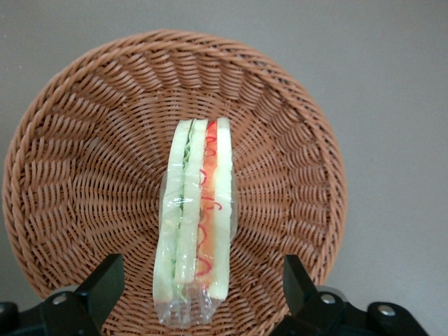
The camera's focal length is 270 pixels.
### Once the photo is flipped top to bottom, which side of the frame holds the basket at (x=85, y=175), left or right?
left

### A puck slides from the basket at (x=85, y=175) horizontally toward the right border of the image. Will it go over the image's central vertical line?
yes

